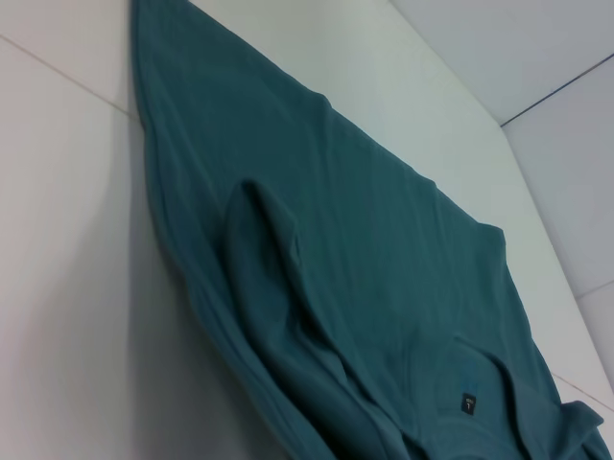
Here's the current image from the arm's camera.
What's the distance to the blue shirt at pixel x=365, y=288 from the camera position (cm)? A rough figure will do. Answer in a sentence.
In this image, the depth of the blue shirt at pixel x=365, y=288 is roughly 41 centimetres.

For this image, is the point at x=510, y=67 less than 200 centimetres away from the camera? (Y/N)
Y.

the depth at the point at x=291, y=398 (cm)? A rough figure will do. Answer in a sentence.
Looking through the camera, the point at x=291, y=398 is about 29 centimetres away.

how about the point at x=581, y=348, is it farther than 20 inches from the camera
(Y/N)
Y.

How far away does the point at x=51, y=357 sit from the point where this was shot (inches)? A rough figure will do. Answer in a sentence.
The point at x=51, y=357 sits 8 inches from the camera.

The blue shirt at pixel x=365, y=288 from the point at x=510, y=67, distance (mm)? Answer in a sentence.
The direct distance between the blue shirt at pixel x=365, y=288 and the point at x=510, y=67 works out to 756 millimetres.

